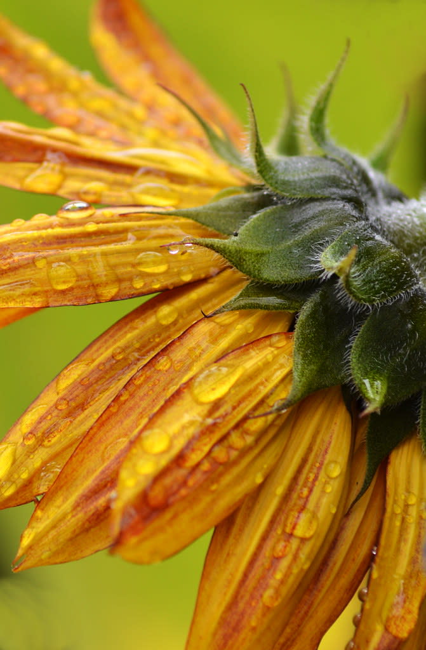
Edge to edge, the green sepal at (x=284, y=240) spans 1.0 cm.
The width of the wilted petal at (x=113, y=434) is 1.5 cm.
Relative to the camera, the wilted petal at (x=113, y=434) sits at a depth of 11.9 cm.
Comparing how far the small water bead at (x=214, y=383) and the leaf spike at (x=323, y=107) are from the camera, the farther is the leaf spike.
